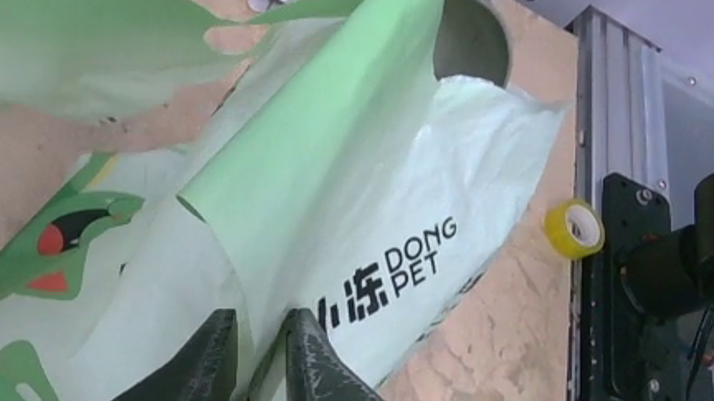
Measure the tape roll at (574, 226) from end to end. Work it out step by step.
Real size ≈ 4.6 cm
Edge pixels: (561, 203), (587, 255)
Size in the image = √((587 − 561)² + (255 − 203)²) = 58 px
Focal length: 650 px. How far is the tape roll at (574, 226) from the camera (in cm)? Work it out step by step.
Distance from the camera = focal length × real size ÷ size in the image = 650 × 4.6 ÷ 58 = 51.6 cm
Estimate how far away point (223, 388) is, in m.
0.106
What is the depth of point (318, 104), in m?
0.135
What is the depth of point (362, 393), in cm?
9.4
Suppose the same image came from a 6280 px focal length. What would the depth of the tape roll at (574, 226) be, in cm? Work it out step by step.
Distance from the camera = focal length × real size ÷ size in the image = 6280 × 4.6 ÷ 58 = 498.1 cm
